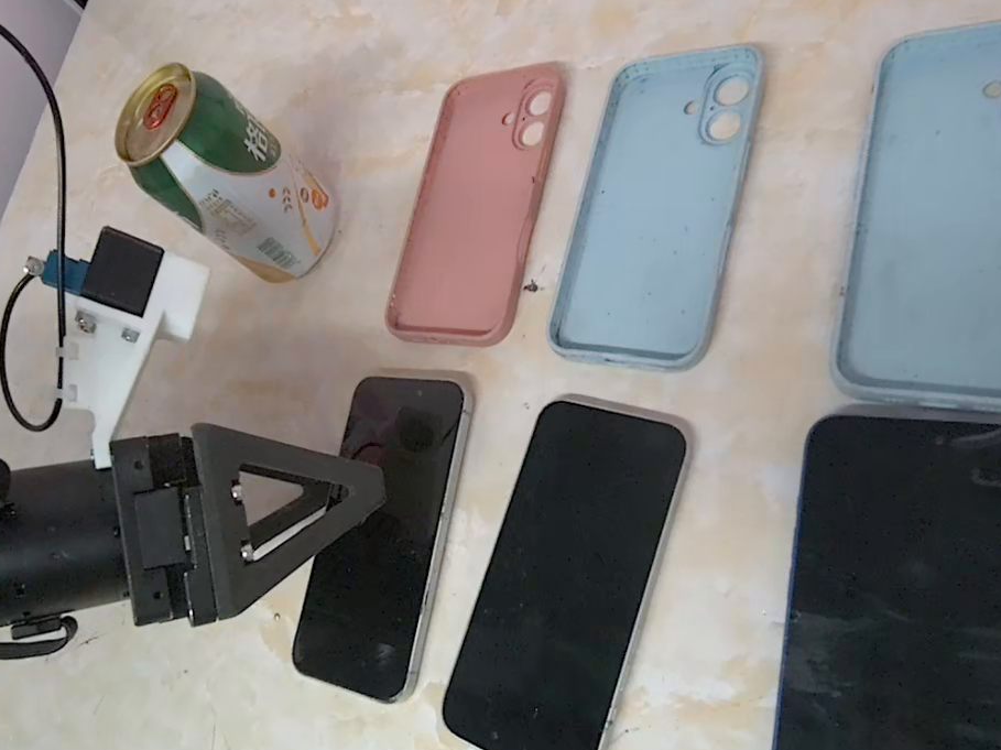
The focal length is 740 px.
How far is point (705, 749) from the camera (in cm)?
27.9
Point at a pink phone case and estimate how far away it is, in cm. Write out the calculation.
Pixel: (480, 188)
Endpoints: (443, 342), (507, 71)
Span in pixels = √((507 − 443)² + (342 − 71)²) = 278 px
Physical span ≈ 15.4 cm
Depth = focal length × physical span / span in pixels = 740 × 15.4 / 278 = 41.0 cm
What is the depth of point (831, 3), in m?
0.341
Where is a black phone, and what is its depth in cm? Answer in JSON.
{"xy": [899, 739], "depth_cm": 24.6}
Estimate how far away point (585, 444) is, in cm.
33.0
